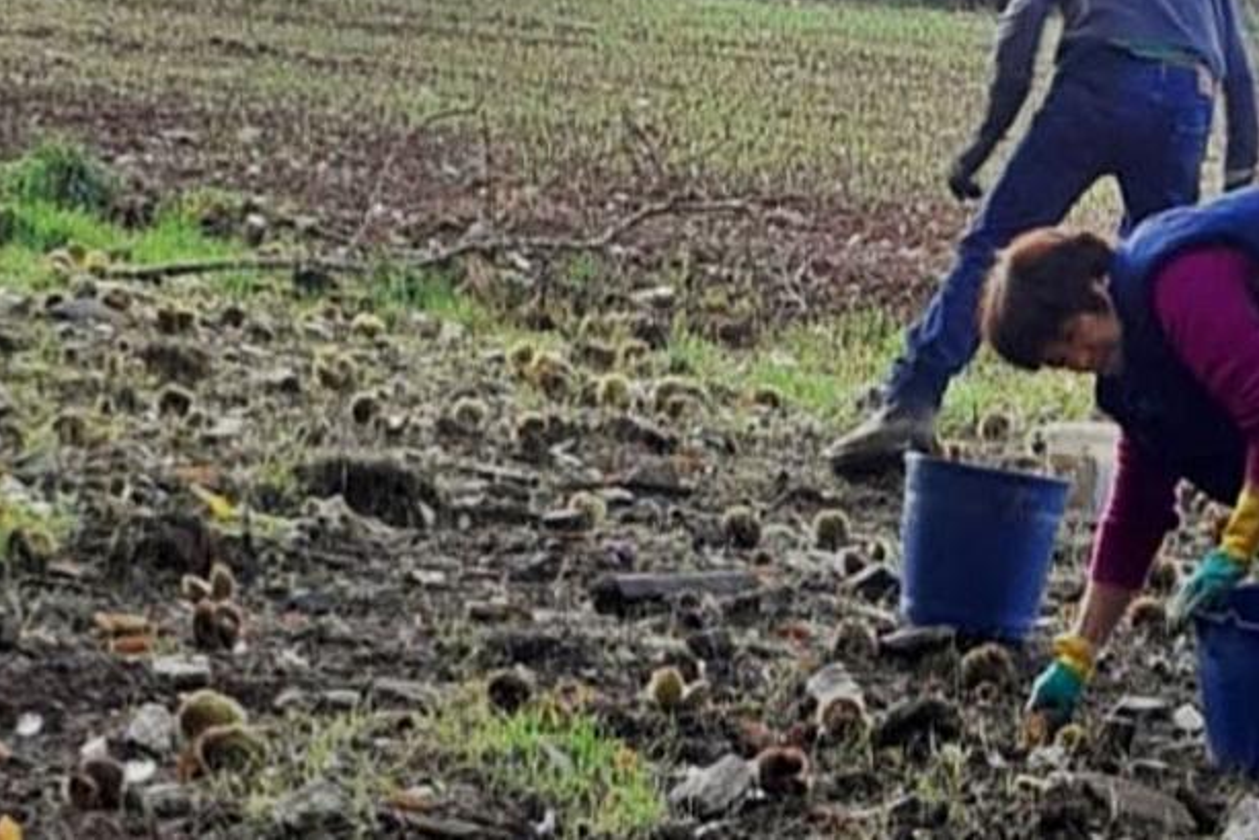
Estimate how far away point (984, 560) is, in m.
3.842
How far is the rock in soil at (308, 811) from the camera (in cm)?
288.7
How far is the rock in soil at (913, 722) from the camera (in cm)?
335.2
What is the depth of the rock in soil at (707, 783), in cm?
308.2
